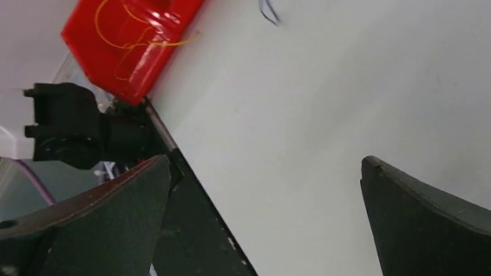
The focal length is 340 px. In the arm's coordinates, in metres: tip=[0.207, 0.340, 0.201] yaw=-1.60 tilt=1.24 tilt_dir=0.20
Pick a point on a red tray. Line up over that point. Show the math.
Red tray: at (127, 73)
Going straight down, the gripper lands at: (381, 190)
Offset right in the picture ≈ -0.342 m
Offset up in the picture ≈ 0.184 m
Picture right, in the arm's axes = (cos(yaw), sin(yaw)) = (cos(-1.60), sin(-1.60)) = (-0.029, -1.000)
Picture up, in the arm's axes = (-sin(yaw), cos(yaw)) = (1.000, -0.029)
Move = offset right × picture right + offset up × picture up = -0.342 × (-0.029, -1.000) + 0.184 × (1.000, -0.029) = (0.194, 0.337) m
Target = tip + move = (0.207, 0.340) + (0.194, 0.337) = (0.401, 0.677) m
Length of the move = √(0.194² + 0.337²) = 0.389 m
Lined up before moving (within 0.02 m)? 0.389 ≥ 0.02, so no
